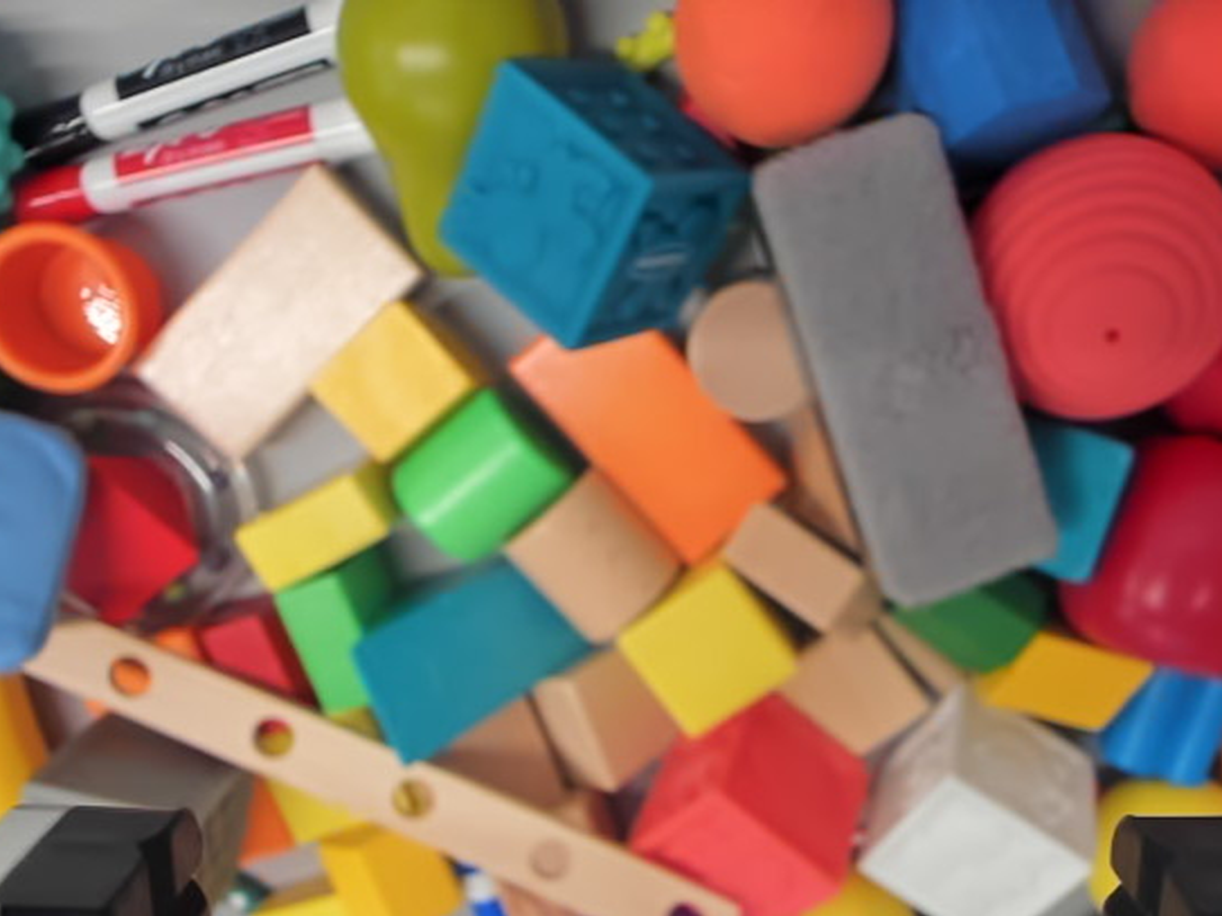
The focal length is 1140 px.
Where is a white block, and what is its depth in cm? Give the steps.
Location: (984, 804)
Edges: (884, 763), (1085, 878)
Span in pixels = √((1085 − 884)² + (878 − 763)²) = 232 px
True span ≈ 7.9 cm
Distance = focal length × true span ÷ span in pixels = 1140 × 7.9 ÷ 232 = 38.8 cm
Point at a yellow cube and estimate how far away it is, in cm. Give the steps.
Location: (707, 651)
Edges: (666, 597), (753, 704)
Span in pixels = √((753 − 666)² + (704 − 597)²) = 138 px
True span ≈ 4.6 cm
Distance = focal length × true span ÷ span in pixels = 1140 × 4.6 ÷ 138 = 38.0 cm
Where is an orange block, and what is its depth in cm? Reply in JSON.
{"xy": [629, 403], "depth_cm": 37.3}
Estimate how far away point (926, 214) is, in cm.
30.9
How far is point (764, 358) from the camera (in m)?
0.347
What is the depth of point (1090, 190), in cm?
31.3
